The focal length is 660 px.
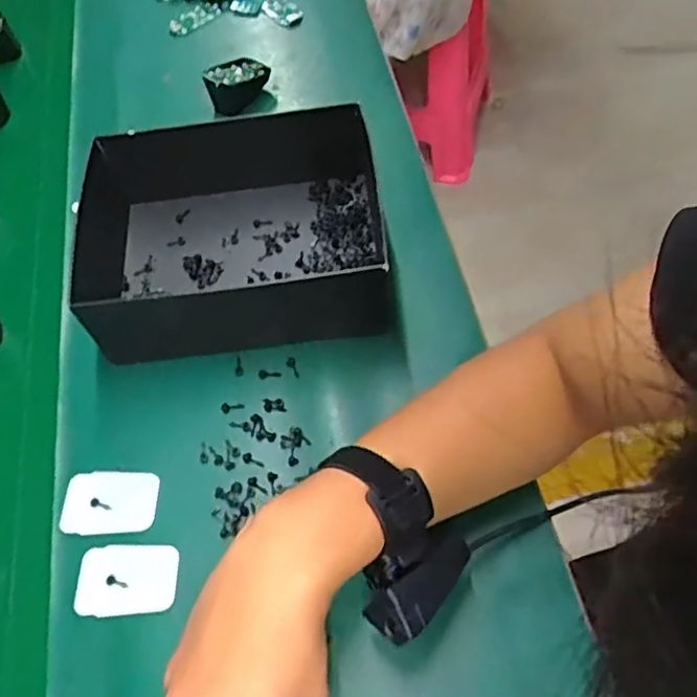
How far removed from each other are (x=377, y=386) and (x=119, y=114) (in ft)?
1.309

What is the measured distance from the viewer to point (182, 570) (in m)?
0.449

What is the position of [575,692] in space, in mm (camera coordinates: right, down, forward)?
(144, 219, 420)

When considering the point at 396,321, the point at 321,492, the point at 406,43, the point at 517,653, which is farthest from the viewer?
the point at 406,43

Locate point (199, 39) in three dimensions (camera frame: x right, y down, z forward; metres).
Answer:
(-0.174, -0.360, 0.769)

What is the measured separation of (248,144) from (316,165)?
65 mm

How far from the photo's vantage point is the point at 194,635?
1.088ft

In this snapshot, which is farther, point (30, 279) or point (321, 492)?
point (30, 279)

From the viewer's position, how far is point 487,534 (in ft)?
1.449

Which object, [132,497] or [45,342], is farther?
[45,342]

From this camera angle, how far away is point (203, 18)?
781mm

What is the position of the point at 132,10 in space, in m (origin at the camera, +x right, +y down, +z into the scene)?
(-0.261, -0.407, 0.796)

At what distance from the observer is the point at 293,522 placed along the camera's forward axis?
0.340m

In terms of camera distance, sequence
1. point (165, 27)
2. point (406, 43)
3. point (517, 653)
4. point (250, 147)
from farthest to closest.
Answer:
point (406, 43)
point (165, 27)
point (250, 147)
point (517, 653)

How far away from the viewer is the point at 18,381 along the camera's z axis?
557 mm

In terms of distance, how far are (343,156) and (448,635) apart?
404 mm

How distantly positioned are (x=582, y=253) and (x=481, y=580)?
4.581 ft

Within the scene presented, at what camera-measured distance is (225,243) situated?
59.1 centimetres

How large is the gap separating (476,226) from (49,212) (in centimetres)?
107.9

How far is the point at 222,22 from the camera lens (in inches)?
30.78

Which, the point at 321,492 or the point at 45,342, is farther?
the point at 45,342

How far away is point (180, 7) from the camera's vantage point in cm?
80.1

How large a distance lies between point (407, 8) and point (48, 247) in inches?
34.05
